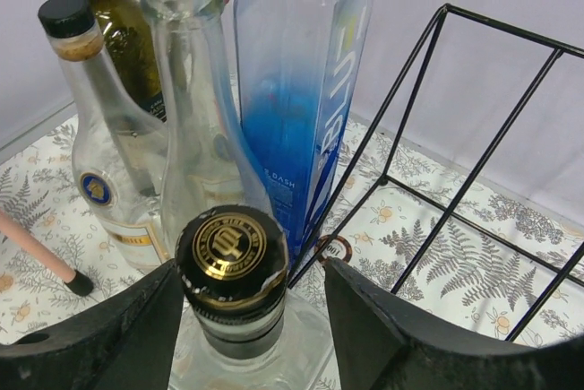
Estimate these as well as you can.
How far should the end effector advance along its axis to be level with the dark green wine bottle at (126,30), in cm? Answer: The remaining forward travel before the fingers are even with the dark green wine bottle at (126,30) is 21.6 cm.
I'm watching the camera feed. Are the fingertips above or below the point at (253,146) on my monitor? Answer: In the frame, the fingertips are below the point at (253,146).
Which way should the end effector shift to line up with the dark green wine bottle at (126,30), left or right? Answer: The dark green wine bottle at (126,30) lies to the gripper's left.
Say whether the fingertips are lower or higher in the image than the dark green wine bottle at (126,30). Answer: In the image, the fingertips appear lower than the dark green wine bottle at (126,30).
